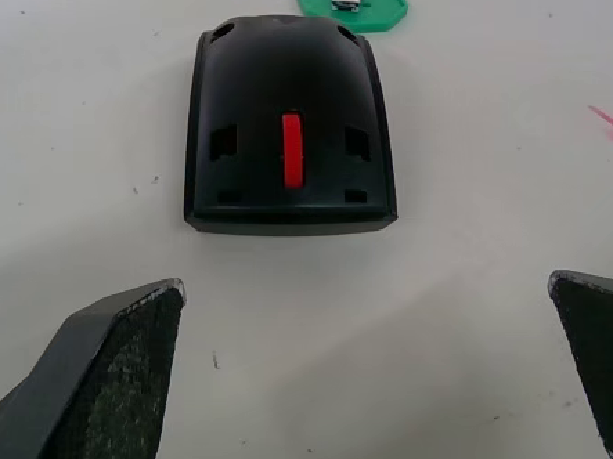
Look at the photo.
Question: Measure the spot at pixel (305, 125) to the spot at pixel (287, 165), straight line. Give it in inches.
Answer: Looks like 0.6 inches.

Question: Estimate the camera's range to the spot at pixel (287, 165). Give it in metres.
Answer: 0.148 metres, roughly.

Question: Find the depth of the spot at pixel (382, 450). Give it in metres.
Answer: I'd say 0.119 metres.

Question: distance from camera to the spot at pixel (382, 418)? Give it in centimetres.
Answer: I'd say 12.4 centimetres.

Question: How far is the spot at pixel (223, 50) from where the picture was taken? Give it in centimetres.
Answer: The spot at pixel (223, 50) sits about 17.3 centimetres away.

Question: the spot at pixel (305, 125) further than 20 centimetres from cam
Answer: No

